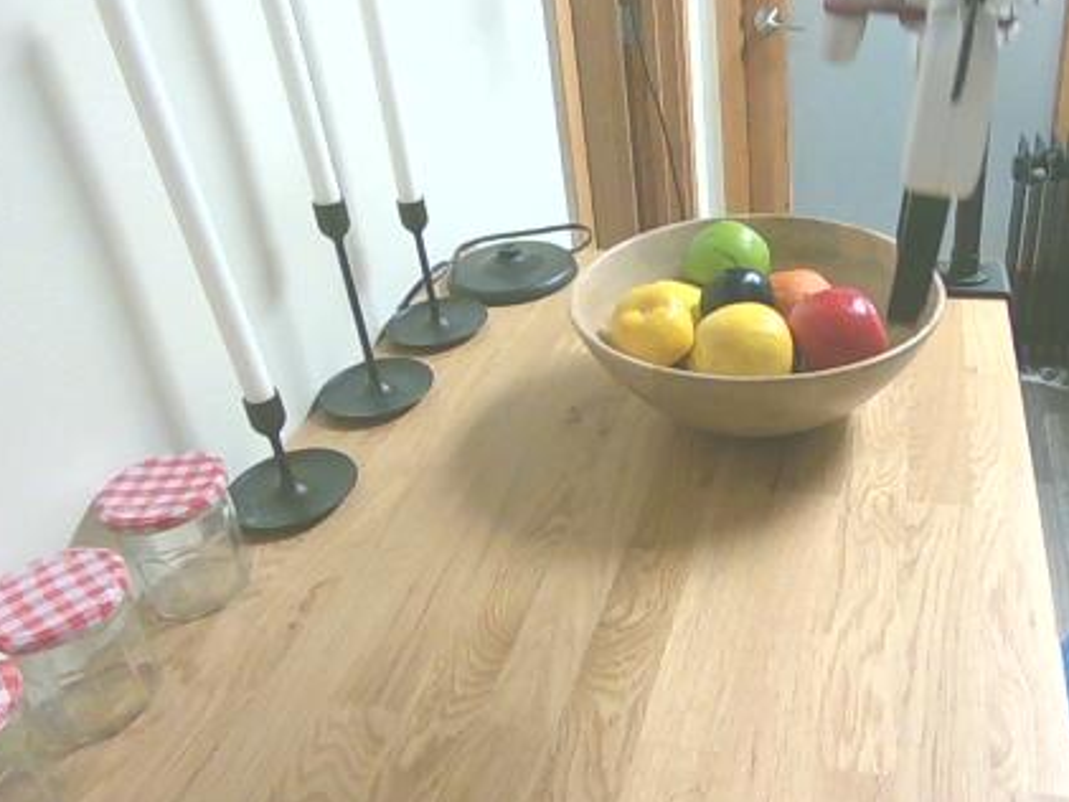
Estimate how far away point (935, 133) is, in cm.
47.5
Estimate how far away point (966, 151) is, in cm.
47.6
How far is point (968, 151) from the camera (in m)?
0.48
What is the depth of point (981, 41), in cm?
45.8
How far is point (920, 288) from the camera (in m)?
0.57
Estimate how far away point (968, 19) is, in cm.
44.4
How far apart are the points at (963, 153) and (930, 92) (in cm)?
3.3
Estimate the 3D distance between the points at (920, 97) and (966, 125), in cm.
2.5
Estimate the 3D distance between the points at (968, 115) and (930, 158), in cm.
2.6
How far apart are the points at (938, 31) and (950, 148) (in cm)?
5.4
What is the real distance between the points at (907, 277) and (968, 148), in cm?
11.1
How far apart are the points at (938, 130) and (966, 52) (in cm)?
3.9
